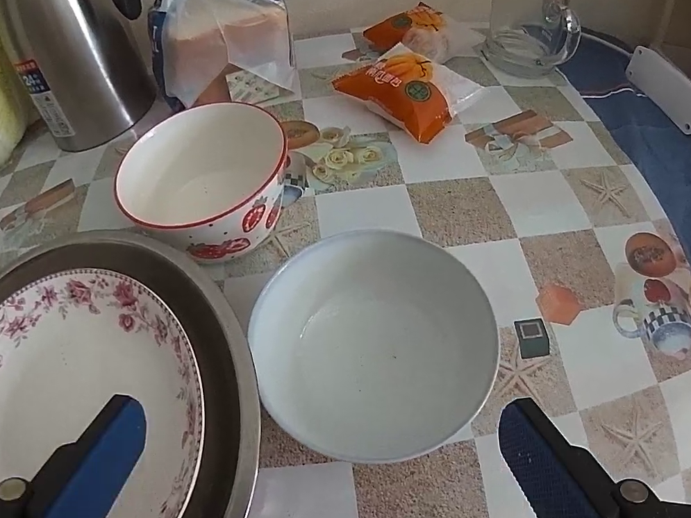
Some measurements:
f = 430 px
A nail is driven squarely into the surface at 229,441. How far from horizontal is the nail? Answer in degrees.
about 77°
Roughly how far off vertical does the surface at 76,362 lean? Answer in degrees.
about 80°
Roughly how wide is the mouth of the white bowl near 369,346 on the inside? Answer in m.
about 0.104 m
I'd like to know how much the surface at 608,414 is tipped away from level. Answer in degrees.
about 0°
